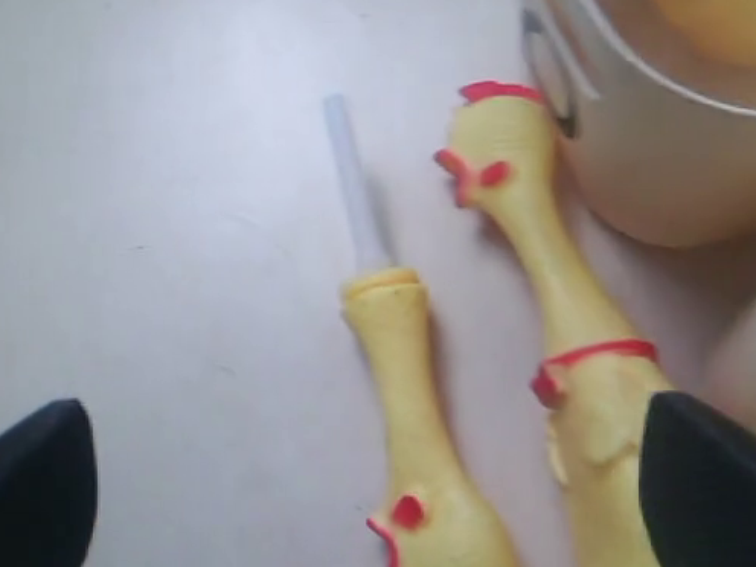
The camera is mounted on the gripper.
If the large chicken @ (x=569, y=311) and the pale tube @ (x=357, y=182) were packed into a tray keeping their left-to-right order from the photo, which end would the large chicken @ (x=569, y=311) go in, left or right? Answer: Right
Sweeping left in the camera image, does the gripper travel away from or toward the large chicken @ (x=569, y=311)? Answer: Away from
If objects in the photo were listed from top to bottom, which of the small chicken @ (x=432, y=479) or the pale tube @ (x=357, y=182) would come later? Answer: The small chicken
